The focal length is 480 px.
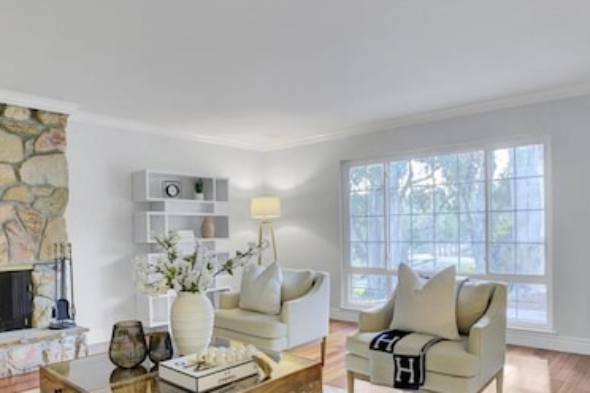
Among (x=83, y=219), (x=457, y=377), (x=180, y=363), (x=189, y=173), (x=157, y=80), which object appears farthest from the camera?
(x=189, y=173)

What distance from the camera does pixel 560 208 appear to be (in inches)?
172

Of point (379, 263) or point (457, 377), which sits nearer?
point (457, 377)

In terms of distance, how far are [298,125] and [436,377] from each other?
11.6 ft

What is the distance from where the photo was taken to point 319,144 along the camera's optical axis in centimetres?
617

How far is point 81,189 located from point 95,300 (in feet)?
3.73

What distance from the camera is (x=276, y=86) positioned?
159 inches

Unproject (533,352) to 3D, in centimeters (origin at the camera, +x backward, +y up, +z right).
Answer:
(-426, -141, 214)

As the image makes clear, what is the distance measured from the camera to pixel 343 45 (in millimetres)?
3219

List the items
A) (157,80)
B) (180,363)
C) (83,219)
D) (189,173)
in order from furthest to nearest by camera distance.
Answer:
(189,173)
(83,219)
(157,80)
(180,363)

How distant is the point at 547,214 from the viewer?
14.5 ft

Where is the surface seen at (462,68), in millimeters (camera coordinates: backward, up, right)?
(-3735, 933, 1239)

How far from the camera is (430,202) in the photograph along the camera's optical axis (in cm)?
521

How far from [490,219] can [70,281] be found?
412 cm

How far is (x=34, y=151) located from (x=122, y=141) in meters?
1.00

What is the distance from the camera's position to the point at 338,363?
13.0ft

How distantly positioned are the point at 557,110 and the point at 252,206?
3377 mm

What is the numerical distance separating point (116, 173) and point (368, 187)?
2.84 m

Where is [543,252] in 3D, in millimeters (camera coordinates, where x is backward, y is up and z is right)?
(-4455, -532, 2274)

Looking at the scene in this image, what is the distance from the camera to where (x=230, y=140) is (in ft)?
20.4

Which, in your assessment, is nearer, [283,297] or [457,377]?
[457,377]

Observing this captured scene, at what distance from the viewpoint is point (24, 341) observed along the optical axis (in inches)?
148
